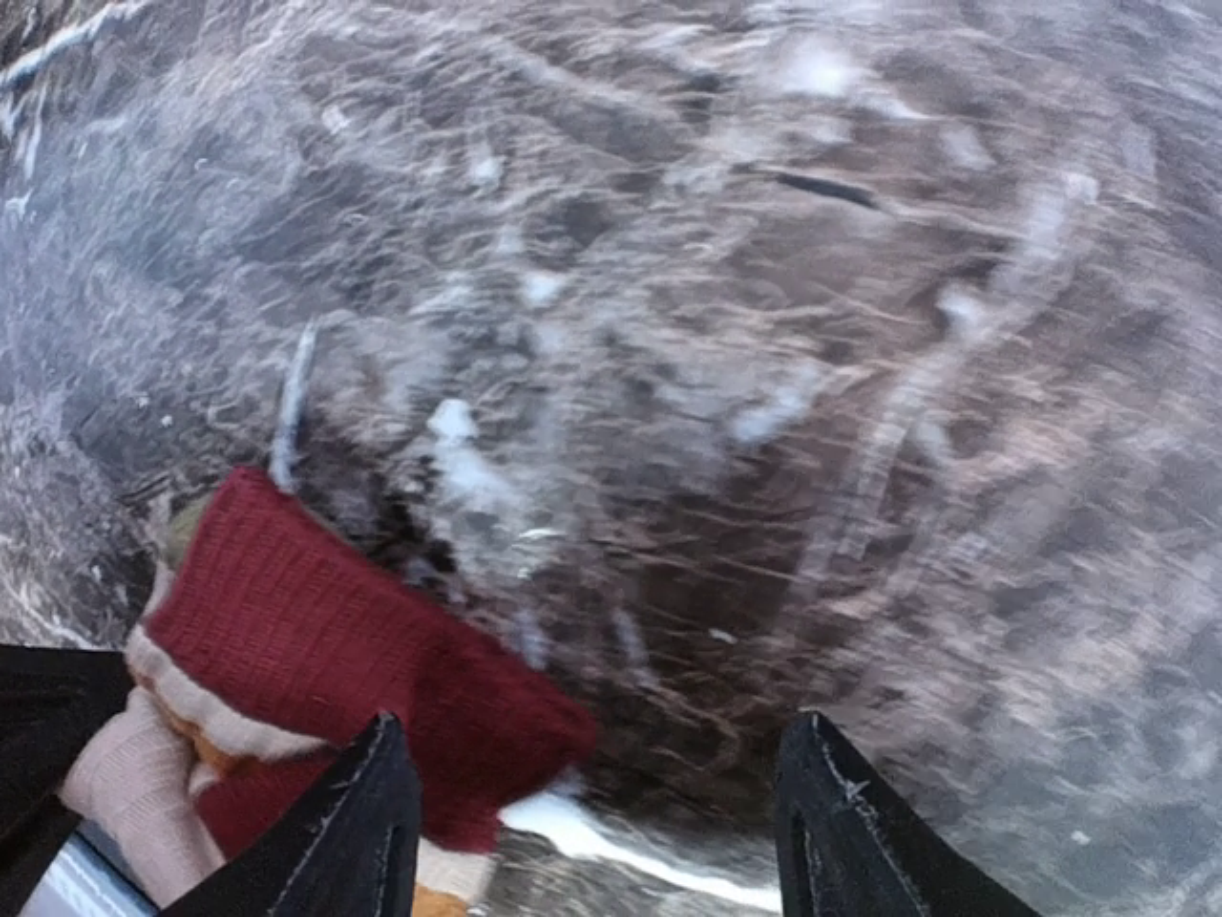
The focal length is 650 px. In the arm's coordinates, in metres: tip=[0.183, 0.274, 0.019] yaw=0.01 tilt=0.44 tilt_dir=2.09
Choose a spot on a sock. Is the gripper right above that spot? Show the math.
Sock: pixel (125, 782)
Where the gripper would land: (608, 759)
Offset right in the image ≈ -0.090 m
Offset up in the image ≈ -0.011 m
Image right, in the arm's axes = (cos(yaw), sin(yaw)) = (cos(0.01), sin(0.01)) = (1.000, 0.010)
Image up, in the arm's axes = (-sin(yaw), cos(yaw)) = (-0.010, 1.000)
Move = offset right * image right + offset up * image up = -0.090 * (1.000, 0.010) + (-0.011) * (-0.010, 1.000) = (-0.090, -0.012) m
Goal = tip + move = (0.183, 0.274) + (-0.090, -0.012) = (0.093, 0.262) m
Distance to move = sqrt((-0.090)^2 + (-0.012)^2) = 0.091 m
Lined up (within 0.02 m)? 0.091 >= 0.02, so no
